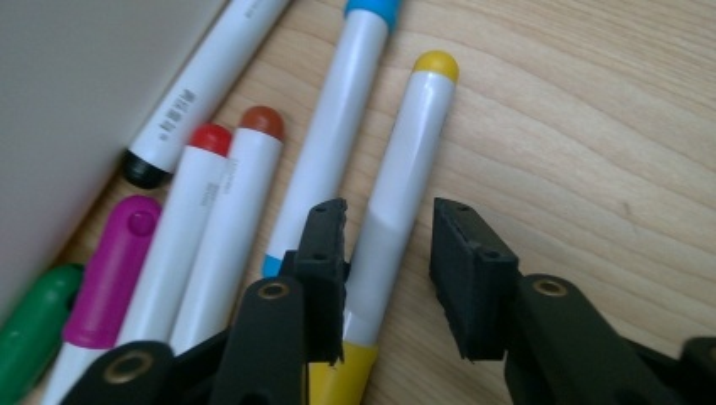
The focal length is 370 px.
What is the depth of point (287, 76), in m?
0.129
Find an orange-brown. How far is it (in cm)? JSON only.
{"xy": [240, 203], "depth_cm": 11.1}
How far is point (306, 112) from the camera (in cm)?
12.7
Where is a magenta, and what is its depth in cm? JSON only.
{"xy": [108, 260], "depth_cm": 11.0}
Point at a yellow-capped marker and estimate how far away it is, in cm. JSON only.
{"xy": [423, 127], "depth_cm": 10.8}
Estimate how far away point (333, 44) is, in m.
0.129
